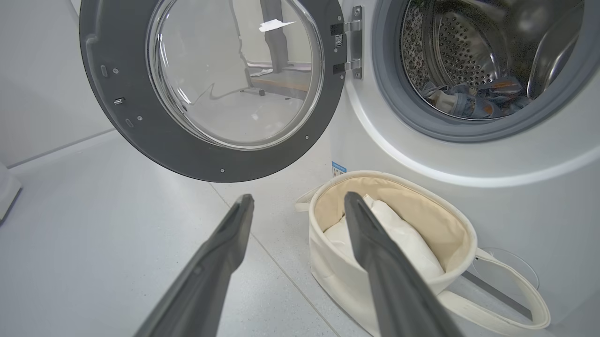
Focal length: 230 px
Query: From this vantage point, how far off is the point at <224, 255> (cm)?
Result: 7.2 cm
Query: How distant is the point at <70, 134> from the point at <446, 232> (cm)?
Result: 224.2 cm
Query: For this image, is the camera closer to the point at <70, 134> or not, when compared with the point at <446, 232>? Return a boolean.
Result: false
